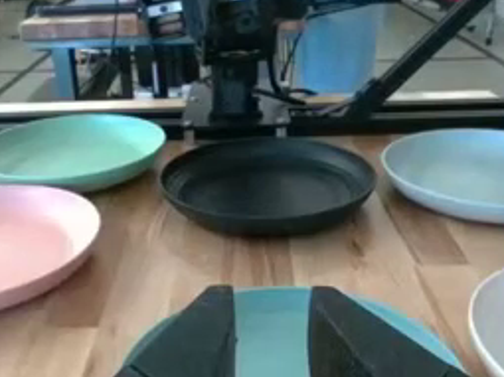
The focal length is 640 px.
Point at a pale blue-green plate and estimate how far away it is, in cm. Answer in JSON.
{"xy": [80, 152], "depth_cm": 71.1}
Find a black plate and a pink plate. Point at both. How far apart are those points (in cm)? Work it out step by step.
Black plate: at (267, 186), depth ≈ 61.1 cm
Pink plate: at (12, 231), depth ≈ 55.8 cm
Gap across the image ≈ 23.0 cm
Depth gap = 61.1 - 55.8 = 5.3 cm
Distance = √(gap across the image² + depth gap²) = √(23.0² + 5.3²) = 23.6 cm
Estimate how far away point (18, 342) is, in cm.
41.0
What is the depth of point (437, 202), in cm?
54.0
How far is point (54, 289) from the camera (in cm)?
46.9
